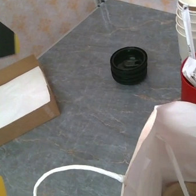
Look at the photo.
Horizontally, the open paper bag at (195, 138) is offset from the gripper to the right.
